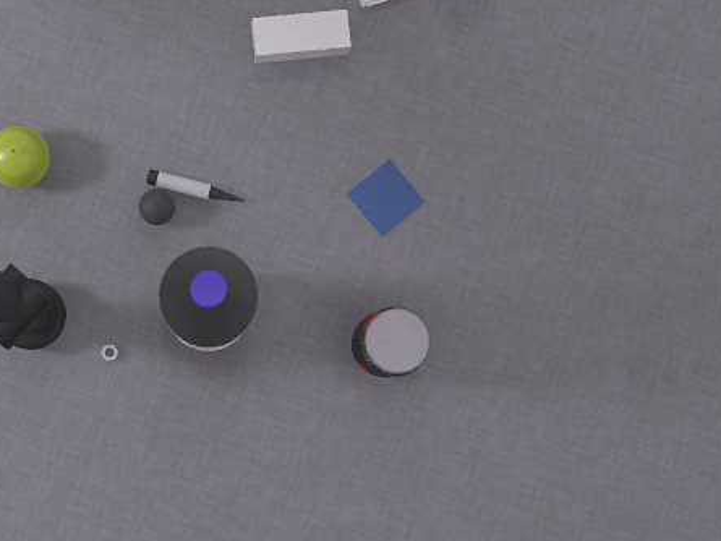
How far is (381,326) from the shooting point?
1.194m

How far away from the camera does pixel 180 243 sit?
1.276 metres

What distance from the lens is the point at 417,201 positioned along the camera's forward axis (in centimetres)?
131.2

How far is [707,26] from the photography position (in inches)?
54.15

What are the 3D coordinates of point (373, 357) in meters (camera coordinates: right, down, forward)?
(0.012, 0.087, 1.190)

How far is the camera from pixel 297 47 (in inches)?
50.46

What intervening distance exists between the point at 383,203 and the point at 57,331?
1.243ft

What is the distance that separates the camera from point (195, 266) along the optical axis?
1.009 m

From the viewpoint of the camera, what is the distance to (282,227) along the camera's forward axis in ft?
4.239

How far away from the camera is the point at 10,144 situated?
3.947 feet

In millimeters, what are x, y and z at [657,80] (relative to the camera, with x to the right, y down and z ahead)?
(327, -211, 1362)
